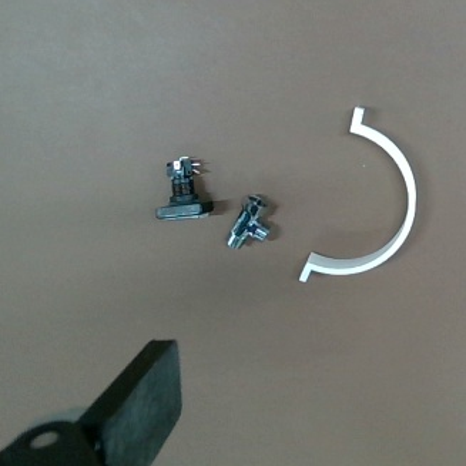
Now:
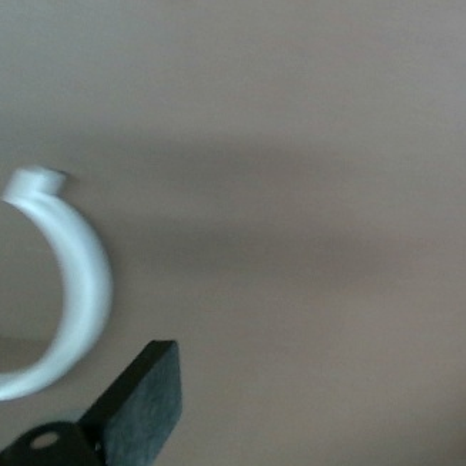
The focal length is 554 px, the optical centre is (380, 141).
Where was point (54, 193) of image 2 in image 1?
[364, 122]
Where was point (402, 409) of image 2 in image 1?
out of view
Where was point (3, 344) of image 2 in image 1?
[354, 237]
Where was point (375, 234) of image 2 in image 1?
out of view
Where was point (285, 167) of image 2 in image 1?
out of view
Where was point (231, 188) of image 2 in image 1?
out of view
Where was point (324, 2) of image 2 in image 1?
out of view
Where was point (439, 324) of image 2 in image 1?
out of view
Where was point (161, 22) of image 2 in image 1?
out of view
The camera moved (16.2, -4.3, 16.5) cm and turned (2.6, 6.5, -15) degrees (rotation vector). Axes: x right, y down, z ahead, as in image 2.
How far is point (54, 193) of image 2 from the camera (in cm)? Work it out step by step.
Same point in image 1: (364, 122)
Lens distortion: small
Without the rotation = (364, 122) rotated by (-2.6, -6.5, 15) degrees = (304, 135)
Disparity in x = 304 − 54 = 250 px
Pixels from centre = 304 − 380 = -76 px
Depth = (focal length × move right − pixels from centre × move ahead) ÷ disparity = (554 × 16.2 − (-76) × 16.5) ÷ 250 = (8974.8 − (-1254)) ÷ 250 = 10228.8 ÷ 250 = 40.9 cm
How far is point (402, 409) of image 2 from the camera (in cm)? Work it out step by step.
Same point in image 1: out of view, so can't triangulate
Estimated depth ≈ 42.4 cm
